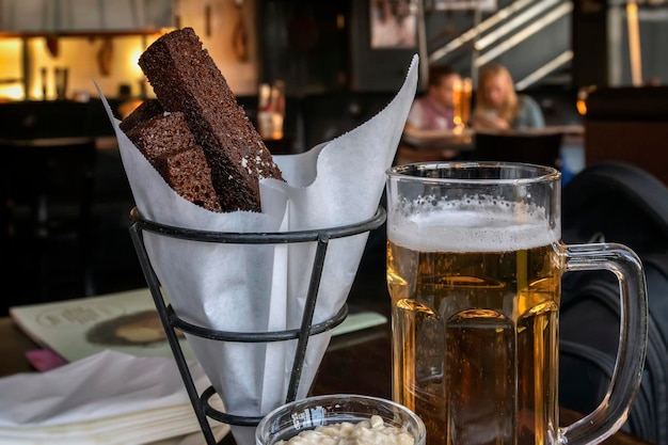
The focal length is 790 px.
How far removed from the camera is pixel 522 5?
30.7ft

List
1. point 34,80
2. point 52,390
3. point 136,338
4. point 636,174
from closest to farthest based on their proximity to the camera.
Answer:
point 52,390 → point 136,338 → point 636,174 → point 34,80

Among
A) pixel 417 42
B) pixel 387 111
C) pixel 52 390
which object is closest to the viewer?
pixel 387 111

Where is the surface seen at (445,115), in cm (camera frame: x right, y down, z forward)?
(80, -76, 562)

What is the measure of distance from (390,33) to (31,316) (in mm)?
8406

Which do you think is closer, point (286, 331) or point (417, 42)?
point (286, 331)

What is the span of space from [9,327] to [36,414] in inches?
15.9

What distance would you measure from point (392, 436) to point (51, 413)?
345 mm

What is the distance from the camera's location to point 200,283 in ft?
1.69

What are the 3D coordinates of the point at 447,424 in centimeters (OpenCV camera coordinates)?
(8, 15, 57)

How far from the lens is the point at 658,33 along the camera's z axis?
8539 mm

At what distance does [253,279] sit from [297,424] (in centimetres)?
10

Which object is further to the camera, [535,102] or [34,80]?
[34,80]

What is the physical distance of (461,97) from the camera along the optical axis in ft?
16.5

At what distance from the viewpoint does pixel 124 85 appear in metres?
7.92

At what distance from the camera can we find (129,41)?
8.09m

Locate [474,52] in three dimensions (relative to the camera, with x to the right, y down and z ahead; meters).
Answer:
(1.63, -1.97, 9.11)

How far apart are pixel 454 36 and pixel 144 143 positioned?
8.92 m

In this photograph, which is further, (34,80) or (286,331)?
(34,80)

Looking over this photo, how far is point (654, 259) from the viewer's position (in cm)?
106

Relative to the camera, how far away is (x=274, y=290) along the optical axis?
1.73 ft

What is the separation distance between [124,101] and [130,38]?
2.69 m

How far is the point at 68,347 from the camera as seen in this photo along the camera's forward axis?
0.91m
